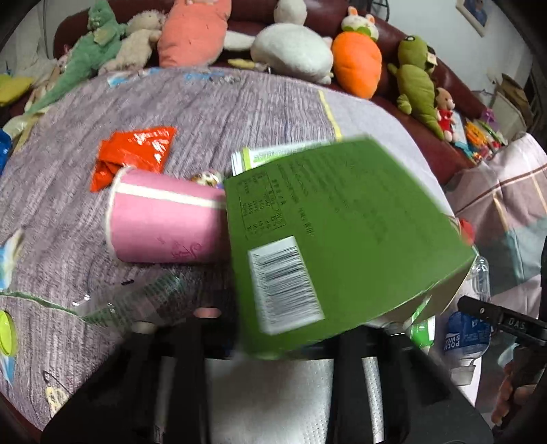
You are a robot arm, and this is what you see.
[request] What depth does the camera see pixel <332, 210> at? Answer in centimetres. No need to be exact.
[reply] 8
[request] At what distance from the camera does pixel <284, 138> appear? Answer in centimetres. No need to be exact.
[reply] 27
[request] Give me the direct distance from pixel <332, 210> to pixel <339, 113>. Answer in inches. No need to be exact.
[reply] 15
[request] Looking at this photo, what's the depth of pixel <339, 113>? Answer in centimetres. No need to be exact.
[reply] 36
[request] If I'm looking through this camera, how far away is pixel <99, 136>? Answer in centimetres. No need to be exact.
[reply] 23
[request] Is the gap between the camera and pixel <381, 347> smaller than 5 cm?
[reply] no
